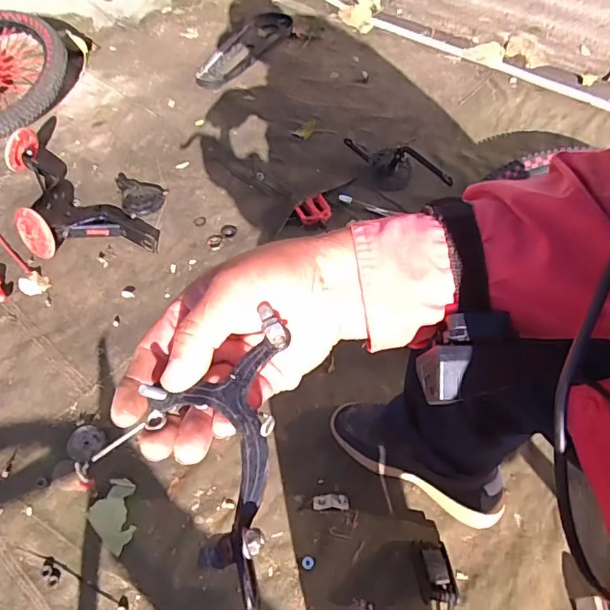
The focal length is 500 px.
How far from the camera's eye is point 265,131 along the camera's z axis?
53.27 inches

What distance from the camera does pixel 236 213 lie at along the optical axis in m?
1.160

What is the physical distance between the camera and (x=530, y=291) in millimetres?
277

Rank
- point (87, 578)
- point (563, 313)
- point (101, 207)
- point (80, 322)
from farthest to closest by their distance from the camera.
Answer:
point (101, 207)
point (80, 322)
point (87, 578)
point (563, 313)

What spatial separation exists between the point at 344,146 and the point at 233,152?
285 millimetres

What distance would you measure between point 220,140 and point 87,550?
1011 mm

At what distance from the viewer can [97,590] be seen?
2.237ft

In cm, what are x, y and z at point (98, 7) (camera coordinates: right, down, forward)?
(-71.6, -103.1, 173.8)

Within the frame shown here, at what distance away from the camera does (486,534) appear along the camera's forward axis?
27.85 inches

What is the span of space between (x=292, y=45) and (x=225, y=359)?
1.581 meters

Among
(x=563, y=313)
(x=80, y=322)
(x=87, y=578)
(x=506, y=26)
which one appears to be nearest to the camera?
(x=563, y=313)

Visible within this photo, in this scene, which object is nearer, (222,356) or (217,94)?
(222,356)

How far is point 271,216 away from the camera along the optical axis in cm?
117.8

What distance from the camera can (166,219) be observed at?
113.6 cm

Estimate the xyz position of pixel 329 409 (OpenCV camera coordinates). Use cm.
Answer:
(4.0, 16.7, 80.0)

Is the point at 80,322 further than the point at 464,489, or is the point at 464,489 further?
the point at 80,322

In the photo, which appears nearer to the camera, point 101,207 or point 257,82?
point 101,207

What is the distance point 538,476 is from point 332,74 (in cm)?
122.2

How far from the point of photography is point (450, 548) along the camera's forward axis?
69.3 centimetres

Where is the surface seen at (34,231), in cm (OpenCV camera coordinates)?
(-54.4, -14.7, 101.0)

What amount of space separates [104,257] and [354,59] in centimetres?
98.5

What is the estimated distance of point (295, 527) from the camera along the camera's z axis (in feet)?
2.377

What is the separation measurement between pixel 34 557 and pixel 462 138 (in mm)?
1208
